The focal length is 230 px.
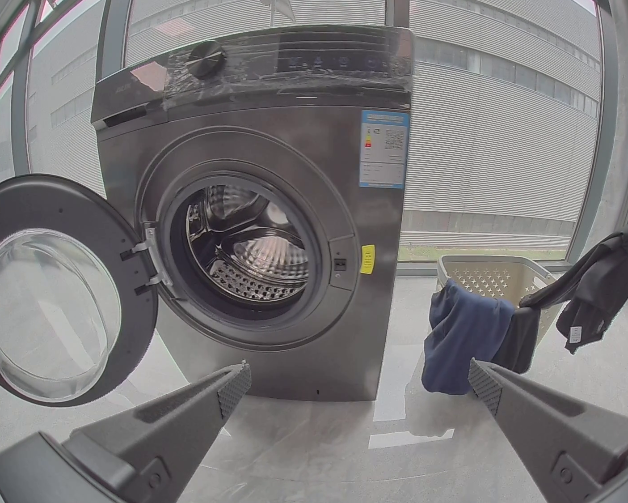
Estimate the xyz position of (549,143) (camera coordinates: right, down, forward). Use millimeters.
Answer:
(1305, -628, 816)

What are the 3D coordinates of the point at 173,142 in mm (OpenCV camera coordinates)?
(-239, -177, 341)

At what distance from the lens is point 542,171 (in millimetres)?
893

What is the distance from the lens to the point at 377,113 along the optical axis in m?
0.282

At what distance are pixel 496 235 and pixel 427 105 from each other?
0.850 m

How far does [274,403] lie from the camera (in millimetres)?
620

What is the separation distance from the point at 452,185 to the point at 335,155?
997 millimetres

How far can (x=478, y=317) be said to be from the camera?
1.394 ft

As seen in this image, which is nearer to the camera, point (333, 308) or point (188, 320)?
point (333, 308)

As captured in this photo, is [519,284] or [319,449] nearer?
[319,449]

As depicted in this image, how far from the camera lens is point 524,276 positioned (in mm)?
598

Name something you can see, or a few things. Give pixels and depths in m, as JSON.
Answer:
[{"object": "drum", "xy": [248, 250], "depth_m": 0.759}]

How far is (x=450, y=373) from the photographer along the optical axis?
471 millimetres

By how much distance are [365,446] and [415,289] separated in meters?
0.784

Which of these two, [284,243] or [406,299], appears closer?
[284,243]

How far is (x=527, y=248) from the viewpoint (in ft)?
3.672

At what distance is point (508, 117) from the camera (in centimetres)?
81.9

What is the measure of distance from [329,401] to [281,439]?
0.555 ft
